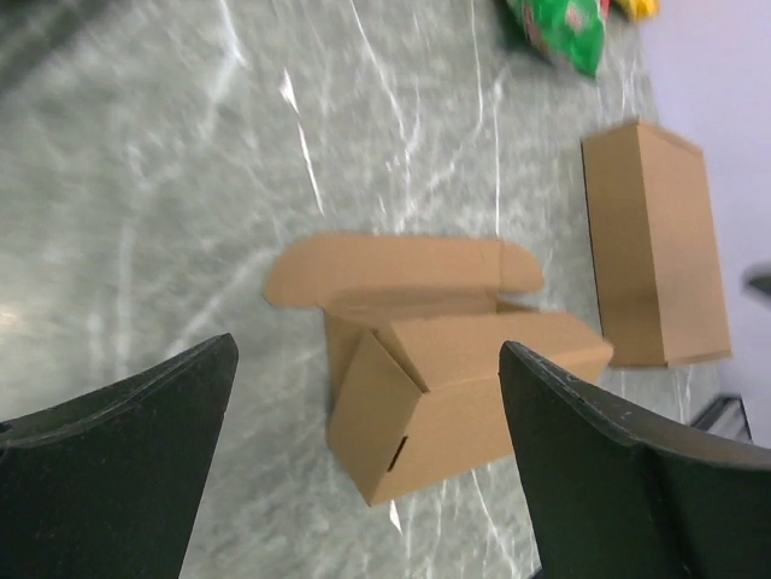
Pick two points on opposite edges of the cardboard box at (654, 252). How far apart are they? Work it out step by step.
True span ≈ 25.2 cm
Edge pixels: (636, 121), (670, 364)
Span in pixels = √((670 - 636)² + (364 - 121)²) = 245 px
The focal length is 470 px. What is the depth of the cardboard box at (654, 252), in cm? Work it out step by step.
Distance = focal length · true span / span in pixels = 470 · 25.2 / 245 = 48.3 cm
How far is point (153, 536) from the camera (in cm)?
9.8
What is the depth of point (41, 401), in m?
0.22
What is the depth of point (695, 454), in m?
0.06
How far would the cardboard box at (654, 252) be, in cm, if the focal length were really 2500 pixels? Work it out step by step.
Distance = focal length · true span / span in pixels = 2500 · 25.2 / 245 = 257.1 cm
